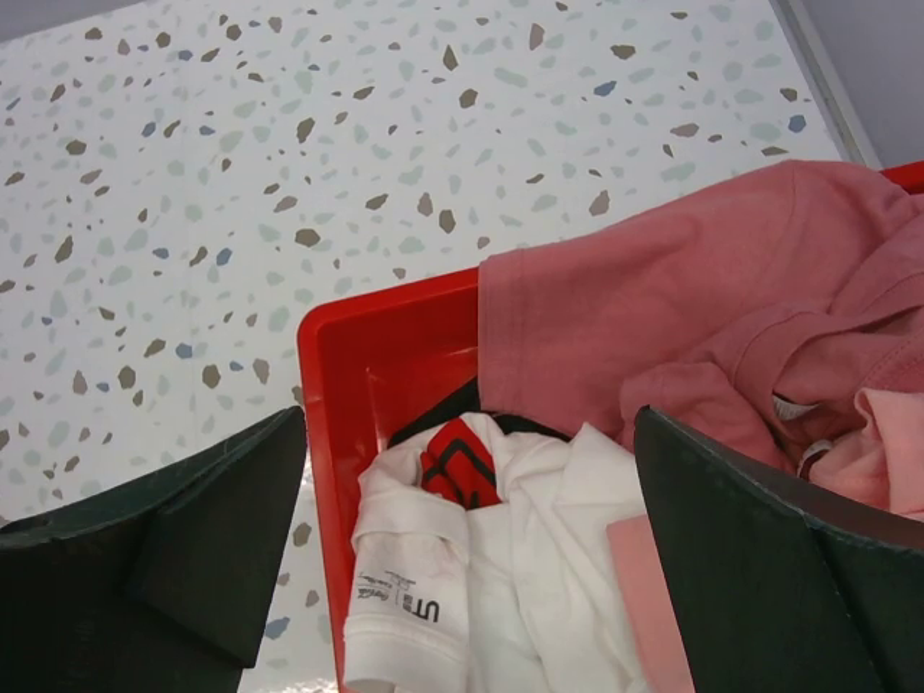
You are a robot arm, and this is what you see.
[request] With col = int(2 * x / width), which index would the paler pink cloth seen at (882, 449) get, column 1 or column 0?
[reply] column 1
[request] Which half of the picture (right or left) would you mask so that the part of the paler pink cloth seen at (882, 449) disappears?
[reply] right
